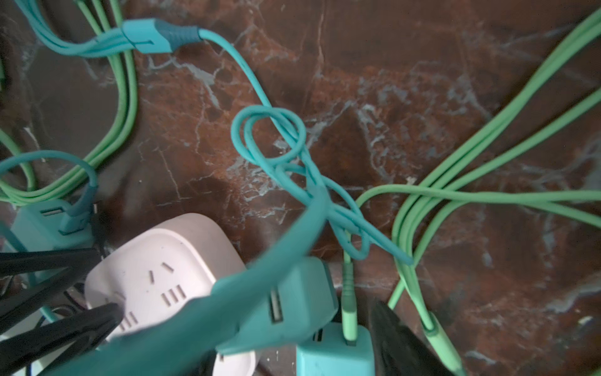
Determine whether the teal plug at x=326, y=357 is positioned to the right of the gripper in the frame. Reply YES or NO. YES.
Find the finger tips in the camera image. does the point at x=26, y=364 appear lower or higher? Lower.
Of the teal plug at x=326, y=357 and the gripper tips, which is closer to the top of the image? The gripper tips.
